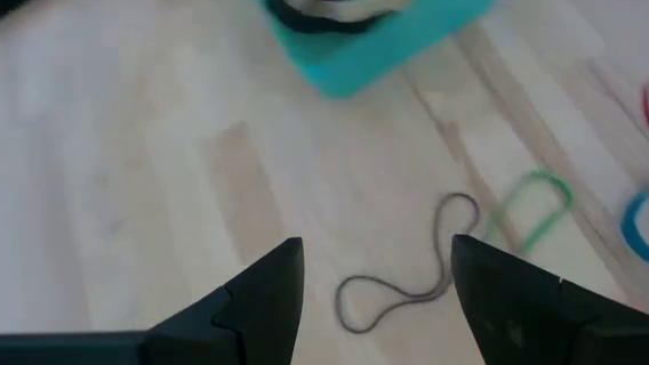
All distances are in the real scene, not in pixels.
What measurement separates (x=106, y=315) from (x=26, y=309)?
8.5 cm

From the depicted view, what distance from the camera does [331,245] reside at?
0.28 meters

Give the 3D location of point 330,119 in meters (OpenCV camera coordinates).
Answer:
(0.006, -0.053, 0.308)

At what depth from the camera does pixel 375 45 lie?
10.21 inches

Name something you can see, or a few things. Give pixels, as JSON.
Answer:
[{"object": "thin dark rubber band", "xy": [414, 298]}]

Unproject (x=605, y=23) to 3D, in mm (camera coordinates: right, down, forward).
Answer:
(213, -121, 269)

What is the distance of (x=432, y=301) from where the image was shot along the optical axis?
0.25 meters

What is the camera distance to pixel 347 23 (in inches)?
11.97

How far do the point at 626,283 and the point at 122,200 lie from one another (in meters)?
0.40

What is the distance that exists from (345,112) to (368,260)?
0.12 m

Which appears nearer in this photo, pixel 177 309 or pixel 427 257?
pixel 427 257

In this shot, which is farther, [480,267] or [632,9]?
[632,9]

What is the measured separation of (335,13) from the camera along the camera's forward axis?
0.29 m

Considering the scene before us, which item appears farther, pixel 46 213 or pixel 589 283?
pixel 46 213

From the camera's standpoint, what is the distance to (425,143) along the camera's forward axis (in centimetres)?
28.2

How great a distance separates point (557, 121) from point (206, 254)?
0.29 m

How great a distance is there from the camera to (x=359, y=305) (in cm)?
26.5

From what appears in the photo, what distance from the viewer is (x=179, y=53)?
1.211 feet
